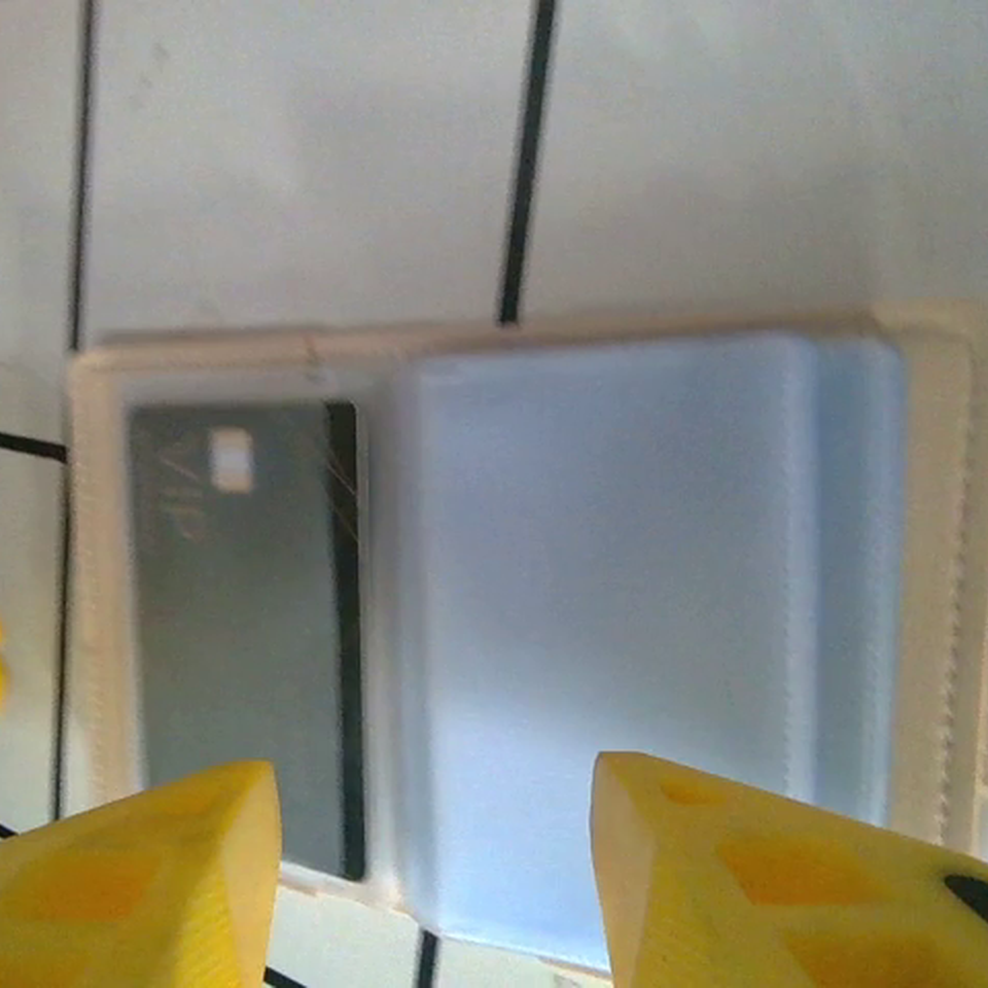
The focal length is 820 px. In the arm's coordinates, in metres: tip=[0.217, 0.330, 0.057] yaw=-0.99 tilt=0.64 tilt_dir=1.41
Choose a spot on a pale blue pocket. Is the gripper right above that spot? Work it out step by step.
Pale blue pocket: at (641, 618)
Spot straight below the gripper: (544, 713)
Offset right in the image ≈ 0.015 m
Offset up in the image ≈ 0.015 m
Image right, in the arm's axes = (cos(yaw), sin(yaw)) = (cos(-0.99), sin(-0.99)) = (0.549, -0.836)
Image up, in the arm's axes = (-sin(yaw), cos(yaw)) = (0.836, 0.549)
Move = offset right * image right + offset up * image up = 0.015 * (0.549, -0.836) + 0.015 * (0.836, 0.549) = (0.021, -0.004) m
Target = tip + move = (0.217, 0.330) + (0.021, -0.004) = (0.238, 0.326) m
Length of the move = sqrt(0.021^2 + (-0.004)^2) = 0.021 m
Lined up (within 0.02 m)? 0.021 >= 0.02, so no
